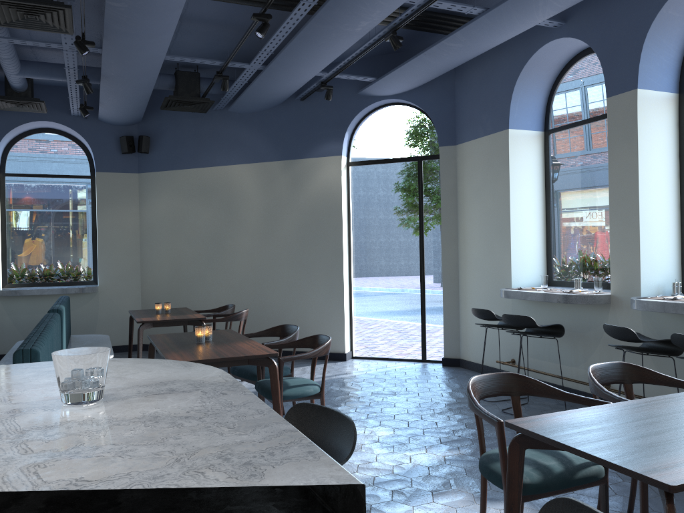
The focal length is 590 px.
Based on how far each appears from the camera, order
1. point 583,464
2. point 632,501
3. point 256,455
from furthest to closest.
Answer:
point 632,501, point 583,464, point 256,455

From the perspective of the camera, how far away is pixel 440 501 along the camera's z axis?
10.8 ft

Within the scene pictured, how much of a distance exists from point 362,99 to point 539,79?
2.29 m

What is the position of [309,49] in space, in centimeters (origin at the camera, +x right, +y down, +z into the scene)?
(-32, -201, 577)

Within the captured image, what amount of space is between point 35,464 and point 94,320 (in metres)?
8.52

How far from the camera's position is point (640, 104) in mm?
4806

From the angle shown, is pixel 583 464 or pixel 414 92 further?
pixel 414 92

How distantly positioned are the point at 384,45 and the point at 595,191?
304 cm

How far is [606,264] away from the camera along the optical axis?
18.8ft

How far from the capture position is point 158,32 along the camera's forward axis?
526 centimetres

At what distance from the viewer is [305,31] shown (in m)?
5.43

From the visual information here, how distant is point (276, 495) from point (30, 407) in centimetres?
57

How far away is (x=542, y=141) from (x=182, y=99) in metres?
4.39

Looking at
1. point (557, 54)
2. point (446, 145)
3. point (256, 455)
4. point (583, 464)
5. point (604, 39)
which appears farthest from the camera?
point (446, 145)

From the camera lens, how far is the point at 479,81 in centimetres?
671

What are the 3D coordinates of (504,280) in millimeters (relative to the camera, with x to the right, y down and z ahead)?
(1750, 262, 6372)

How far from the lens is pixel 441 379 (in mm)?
6464

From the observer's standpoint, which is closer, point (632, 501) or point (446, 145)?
point (632, 501)

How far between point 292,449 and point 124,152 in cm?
868

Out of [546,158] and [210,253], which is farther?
[210,253]

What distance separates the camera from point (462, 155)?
7.04 m

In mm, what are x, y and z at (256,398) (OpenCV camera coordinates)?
(-172, 287, 1198)

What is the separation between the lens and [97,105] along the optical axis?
344 inches
